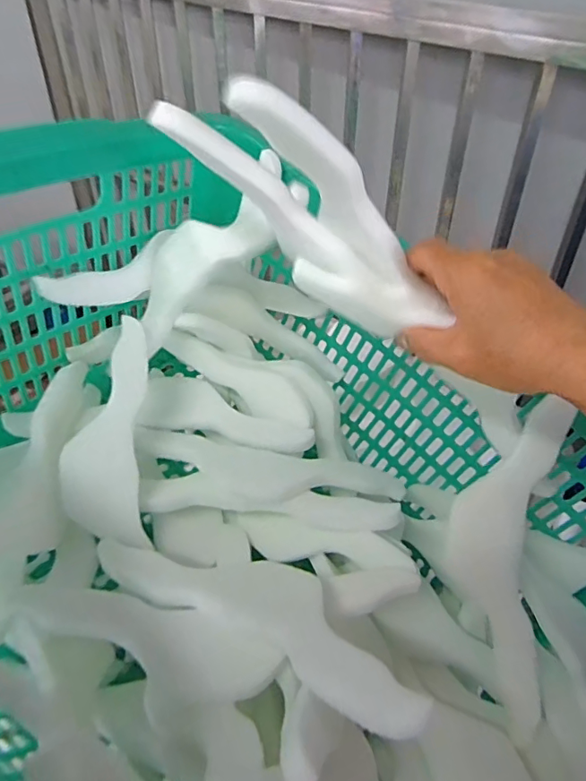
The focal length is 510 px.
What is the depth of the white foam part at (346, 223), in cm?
30.9
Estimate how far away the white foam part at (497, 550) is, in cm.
36.6
